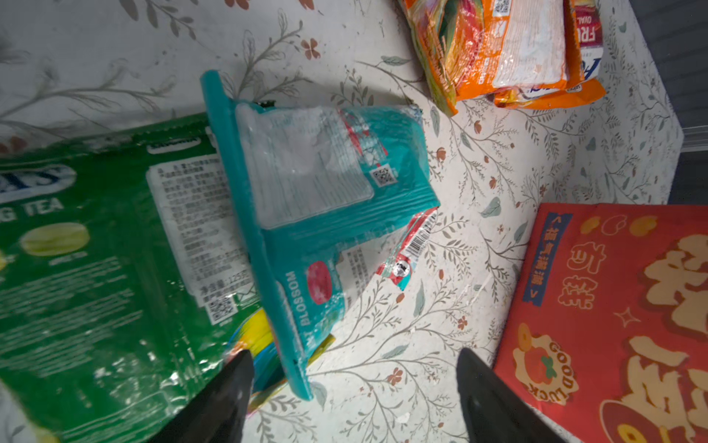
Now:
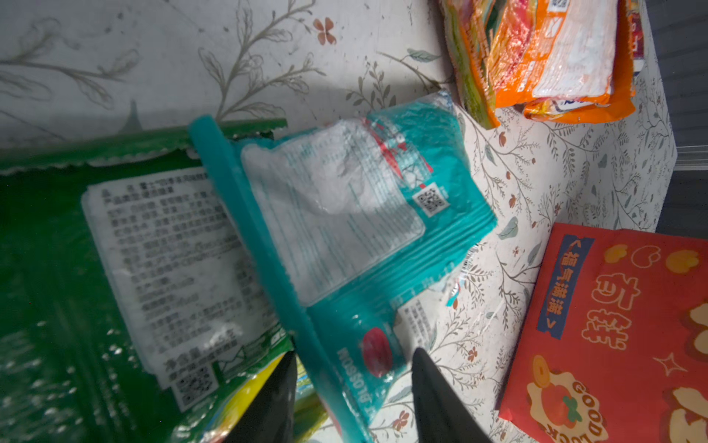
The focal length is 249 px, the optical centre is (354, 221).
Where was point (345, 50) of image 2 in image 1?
[328, 62]
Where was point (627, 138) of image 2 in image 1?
[618, 121]
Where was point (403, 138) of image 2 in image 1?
[367, 127]
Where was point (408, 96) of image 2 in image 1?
[384, 95]
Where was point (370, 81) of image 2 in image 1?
[350, 84]
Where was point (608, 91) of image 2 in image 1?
[564, 77]
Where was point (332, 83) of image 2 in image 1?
[318, 88]
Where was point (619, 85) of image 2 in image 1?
[573, 72]
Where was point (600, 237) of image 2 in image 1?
[578, 212]
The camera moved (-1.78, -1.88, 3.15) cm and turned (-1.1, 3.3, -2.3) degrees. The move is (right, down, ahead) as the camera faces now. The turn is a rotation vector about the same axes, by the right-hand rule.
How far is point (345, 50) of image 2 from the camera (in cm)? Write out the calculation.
In image 1: (328, 62)
Lens distortion: small, but non-square pixels can throw off triangulation
Depth ≈ 12.8 cm
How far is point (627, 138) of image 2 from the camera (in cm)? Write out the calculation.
In image 1: (618, 121)
Lens distortion: small
With the camera's turn undone = (618, 121) rotated by (1.1, -3.3, 2.3) degrees = (595, 131)
Parallax in x = 595 - 627 = -32 px
Pixels from centre = 595 - 354 = 241 px
Depth = (focal length * move right - pixels from centre * move ahead) / parallax = (249 * (-1.78) - 241 * 3.15) / (-32) = (-443.22 - 759.15) / (-32) = -1202.37 / (-32) = 37.6 cm
